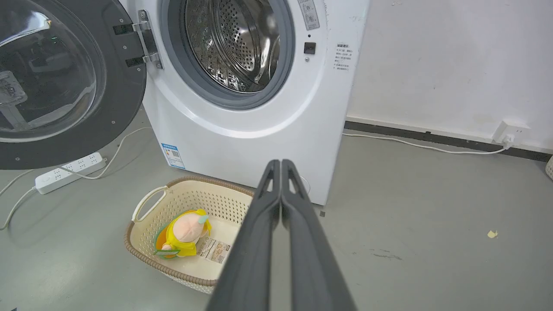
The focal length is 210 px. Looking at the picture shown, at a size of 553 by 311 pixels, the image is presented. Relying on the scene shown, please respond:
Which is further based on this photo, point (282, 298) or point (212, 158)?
point (212, 158)

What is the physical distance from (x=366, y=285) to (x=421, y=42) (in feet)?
2.768

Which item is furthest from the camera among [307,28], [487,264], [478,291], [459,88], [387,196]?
[459,88]

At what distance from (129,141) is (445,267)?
4.261 feet

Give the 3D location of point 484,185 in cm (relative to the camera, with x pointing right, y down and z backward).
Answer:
(77.6, 12.3, -75.4)

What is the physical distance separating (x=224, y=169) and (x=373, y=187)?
53.6cm

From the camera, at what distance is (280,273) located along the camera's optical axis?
52.7 cm

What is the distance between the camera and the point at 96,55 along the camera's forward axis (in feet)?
1.399

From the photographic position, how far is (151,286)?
0.513 m

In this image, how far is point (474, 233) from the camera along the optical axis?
0.608m

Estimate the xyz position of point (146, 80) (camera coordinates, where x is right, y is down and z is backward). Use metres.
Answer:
(-0.337, -0.188, -0.550)

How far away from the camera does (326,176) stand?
0.584 metres

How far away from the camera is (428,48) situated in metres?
0.771

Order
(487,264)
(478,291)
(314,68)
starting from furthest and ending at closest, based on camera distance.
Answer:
(487,264) > (478,291) > (314,68)

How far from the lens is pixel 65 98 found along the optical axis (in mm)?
439

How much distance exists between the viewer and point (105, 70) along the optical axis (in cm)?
45.2

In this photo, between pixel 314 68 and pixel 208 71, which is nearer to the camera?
pixel 314 68

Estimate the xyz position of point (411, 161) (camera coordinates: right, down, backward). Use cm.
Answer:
(57.0, 3.7, -87.6)

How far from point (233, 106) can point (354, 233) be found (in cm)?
50.9

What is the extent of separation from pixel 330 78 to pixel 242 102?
23.5cm

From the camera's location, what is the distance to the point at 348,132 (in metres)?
1.043

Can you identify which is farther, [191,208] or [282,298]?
[191,208]

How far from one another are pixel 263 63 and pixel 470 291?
94.8 cm
